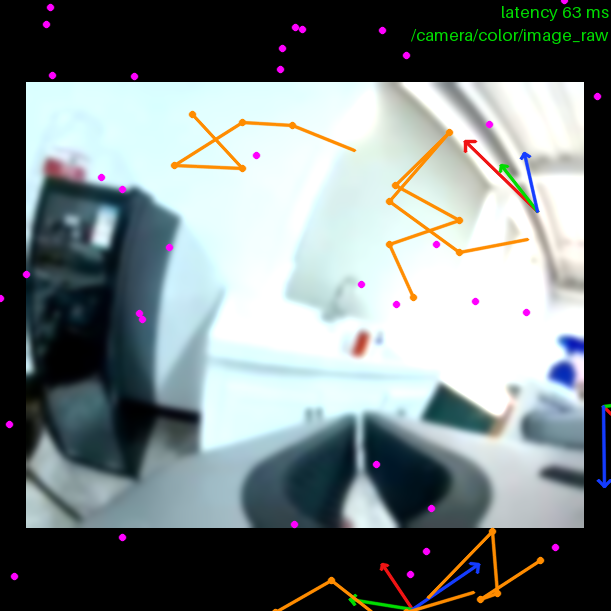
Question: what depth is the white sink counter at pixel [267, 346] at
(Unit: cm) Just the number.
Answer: 50.3

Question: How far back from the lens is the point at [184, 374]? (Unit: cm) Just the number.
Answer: 96.5

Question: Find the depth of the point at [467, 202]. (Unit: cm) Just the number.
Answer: 130.8

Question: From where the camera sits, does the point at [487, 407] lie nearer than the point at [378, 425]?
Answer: nope

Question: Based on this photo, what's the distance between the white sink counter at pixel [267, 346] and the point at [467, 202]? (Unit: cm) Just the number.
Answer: 200.7

